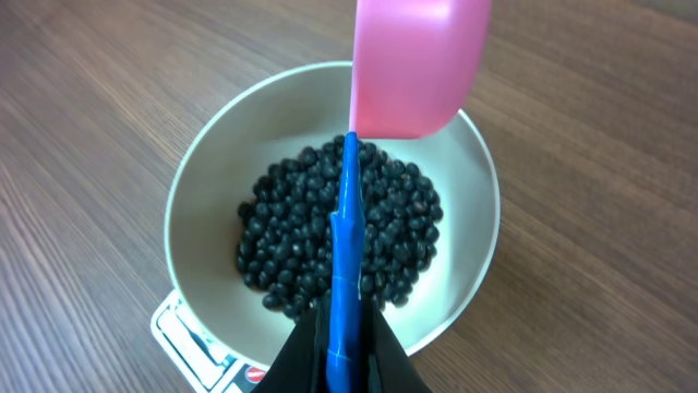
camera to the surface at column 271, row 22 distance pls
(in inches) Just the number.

15.2

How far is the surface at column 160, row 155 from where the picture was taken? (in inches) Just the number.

13.2

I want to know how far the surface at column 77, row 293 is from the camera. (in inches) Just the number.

11.5

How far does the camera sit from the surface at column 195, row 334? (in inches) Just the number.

9.6

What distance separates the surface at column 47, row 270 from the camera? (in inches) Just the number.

12.1

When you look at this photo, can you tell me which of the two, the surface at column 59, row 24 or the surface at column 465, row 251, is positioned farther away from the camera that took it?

surface at column 59, row 24

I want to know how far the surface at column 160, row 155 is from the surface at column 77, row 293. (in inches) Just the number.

5.4

